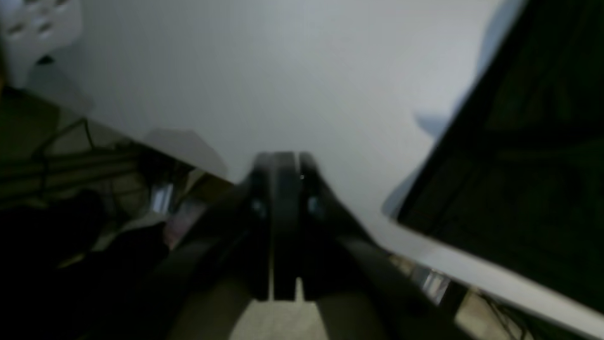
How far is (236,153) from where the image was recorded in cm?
25.6

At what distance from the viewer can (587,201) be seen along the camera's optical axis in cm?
23.7

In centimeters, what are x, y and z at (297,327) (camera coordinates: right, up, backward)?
(-1.6, -56.0, -118.5)

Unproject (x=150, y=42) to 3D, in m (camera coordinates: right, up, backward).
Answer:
(-0.111, 0.093, -0.253)

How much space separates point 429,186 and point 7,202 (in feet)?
1.789

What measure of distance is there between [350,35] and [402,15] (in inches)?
1.39

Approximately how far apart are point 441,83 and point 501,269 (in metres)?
0.138

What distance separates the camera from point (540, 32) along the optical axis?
23.0 centimetres

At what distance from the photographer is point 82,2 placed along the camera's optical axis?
0.254 m

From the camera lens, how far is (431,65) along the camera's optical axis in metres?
0.238

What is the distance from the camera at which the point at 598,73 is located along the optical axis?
0.229m

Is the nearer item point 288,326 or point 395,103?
point 395,103

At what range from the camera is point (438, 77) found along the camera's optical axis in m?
0.238

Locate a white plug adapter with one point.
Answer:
(31, 15)

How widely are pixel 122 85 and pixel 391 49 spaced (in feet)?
0.644

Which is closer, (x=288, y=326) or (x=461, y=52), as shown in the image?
(x=461, y=52)

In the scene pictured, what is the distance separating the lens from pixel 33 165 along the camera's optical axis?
19.22 inches
